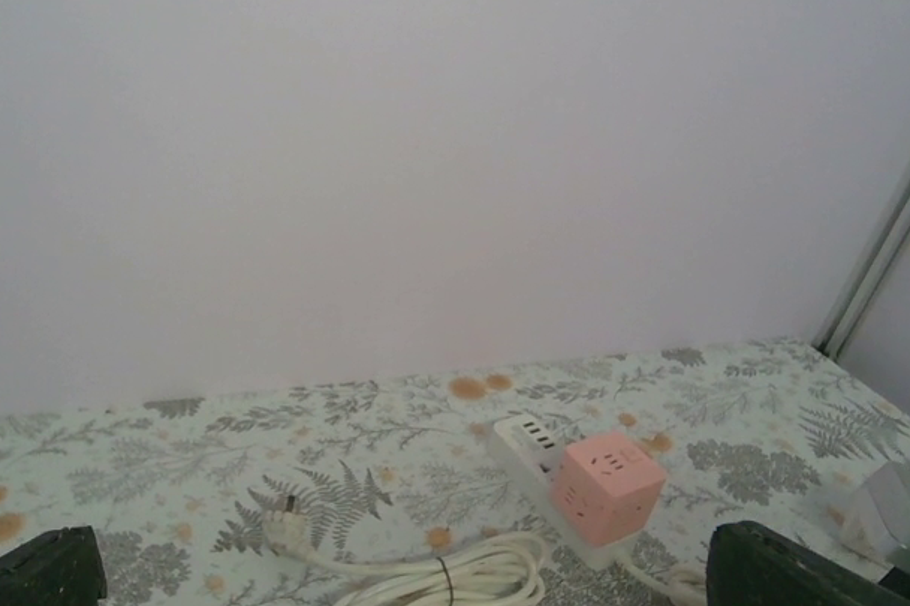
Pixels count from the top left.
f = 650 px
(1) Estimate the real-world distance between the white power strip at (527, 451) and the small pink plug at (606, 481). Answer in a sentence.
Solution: The direct distance between the white power strip at (527, 451) and the small pink plug at (606, 481) works out to 11.5 centimeters.
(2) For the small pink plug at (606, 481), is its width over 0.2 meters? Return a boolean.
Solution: False
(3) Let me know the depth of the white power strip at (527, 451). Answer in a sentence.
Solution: Seen from the camera, the white power strip at (527, 451) lies at a depth of 59.8 centimeters.
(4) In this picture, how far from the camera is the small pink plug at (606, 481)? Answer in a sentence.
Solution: The small pink plug at (606, 481) is at a depth of 48.8 centimeters.
